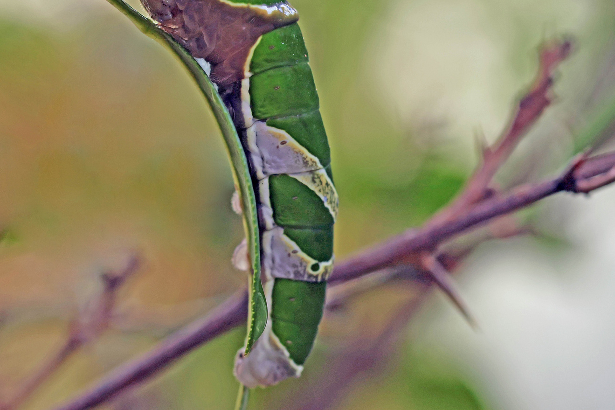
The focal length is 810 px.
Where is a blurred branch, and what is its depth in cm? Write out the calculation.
Location: (509, 133)
Opposite edges: (437, 223), (570, 41)
Apparent size = √((570 − 437)² + (223 − 41)²) = 225 px
Actual size ≈ 2.8 cm
Distance = focal length × actual size ÷ apparent size = 810 × 2.8 ÷ 225 = 10.1 cm
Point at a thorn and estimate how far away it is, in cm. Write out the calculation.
Location: (447, 286)
Opposite edges: (424, 254), (479, 330)
Apparent size = √((479 − 424)² + (330 − 254)²) = 94 px
Actual size ≈ 1.1 cm
Distance = focal length × actual size ÷ apparent size = 810 × 1.1 ÷ 94 = 9.5 cm
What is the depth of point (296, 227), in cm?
9.2
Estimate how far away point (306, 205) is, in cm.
9.2
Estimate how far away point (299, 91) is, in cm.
9.1
